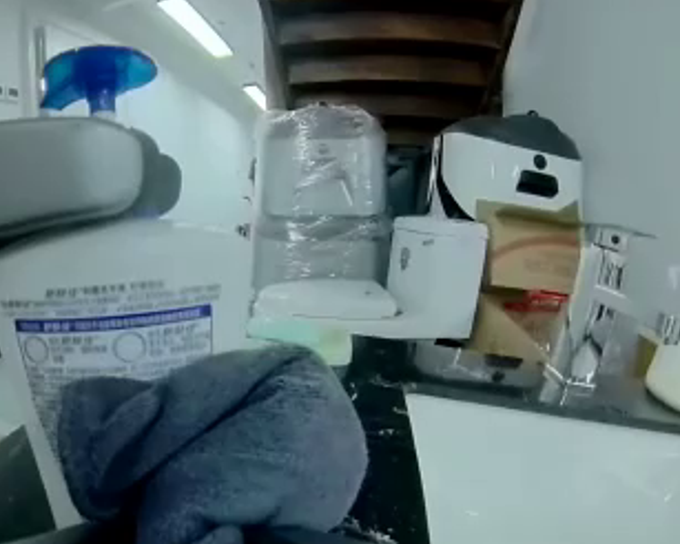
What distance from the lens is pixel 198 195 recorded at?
3.531m

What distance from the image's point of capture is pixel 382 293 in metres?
1.063

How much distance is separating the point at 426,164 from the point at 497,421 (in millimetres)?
1471

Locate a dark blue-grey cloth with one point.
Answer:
(209, 441)

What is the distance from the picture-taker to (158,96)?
2.679m

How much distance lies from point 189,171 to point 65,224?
3724mm

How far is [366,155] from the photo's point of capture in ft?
4.360

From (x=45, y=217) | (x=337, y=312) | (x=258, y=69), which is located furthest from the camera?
(x=258, y=69)

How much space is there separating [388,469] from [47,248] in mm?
224

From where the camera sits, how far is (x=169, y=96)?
2.878 metres

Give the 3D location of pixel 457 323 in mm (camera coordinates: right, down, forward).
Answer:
(346, 140, 1035)

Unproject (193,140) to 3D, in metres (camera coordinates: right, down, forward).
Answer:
(-1.439, -1.481, 3.386)

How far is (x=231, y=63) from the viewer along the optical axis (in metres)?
3.775

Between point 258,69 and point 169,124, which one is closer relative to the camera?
point 169,124

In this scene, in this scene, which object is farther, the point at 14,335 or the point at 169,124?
the point at 169,124

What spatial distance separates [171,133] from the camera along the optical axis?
9.624ft

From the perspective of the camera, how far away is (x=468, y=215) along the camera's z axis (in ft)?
4.140

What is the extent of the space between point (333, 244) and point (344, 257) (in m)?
0.066
